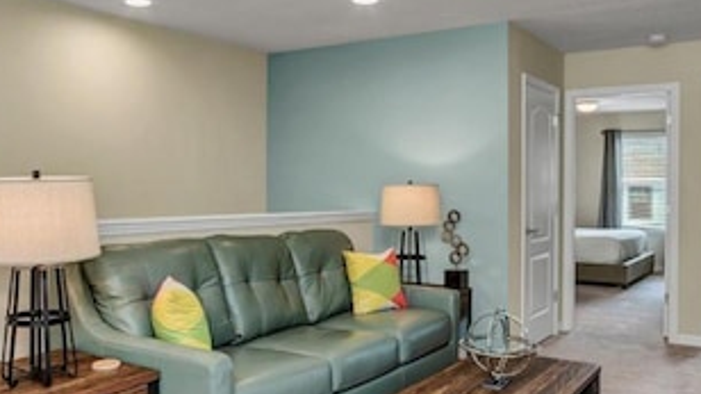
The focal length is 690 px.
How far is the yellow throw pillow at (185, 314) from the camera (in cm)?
295.5
